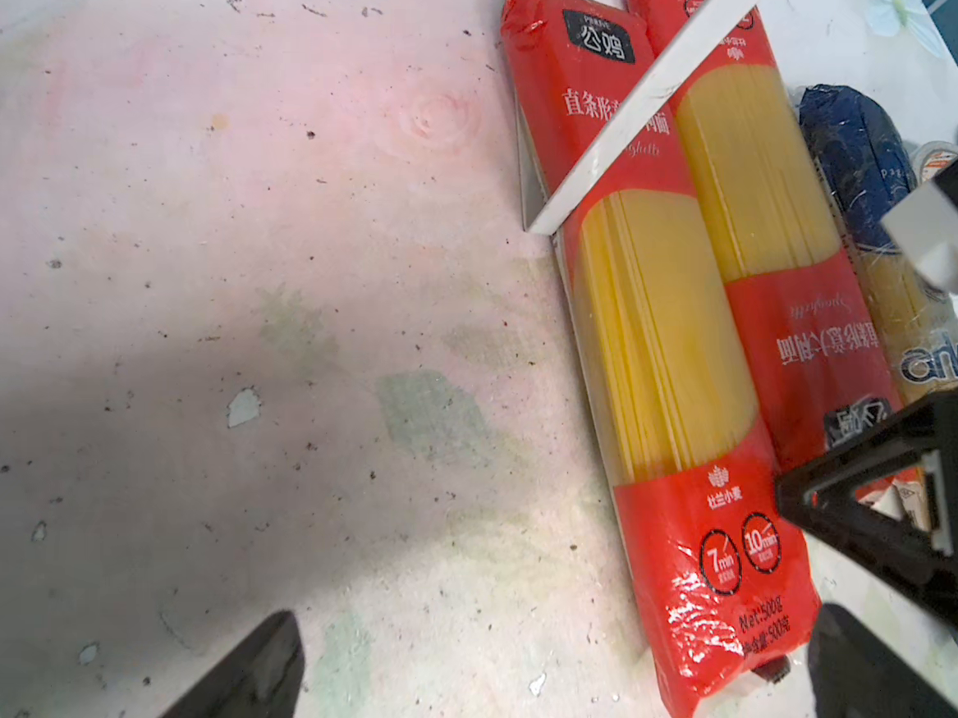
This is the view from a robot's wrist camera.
[request] what is distance of the red-ended bag seen at <717, 559> to the camera
Answer in a sentence.
[reply] The depth of the red-ended bag seen at <717, 559> is 19.9 cm.
[request] How far laterally do the gripper fingers have to travel to be aligned with the red-ended bag seen at <717, 559>? Answer in a sentence.
[reply] Relative to the jaws, the side-to-side position of the red-ended bag seen at <717, 559> is 5.8 cm to the right.
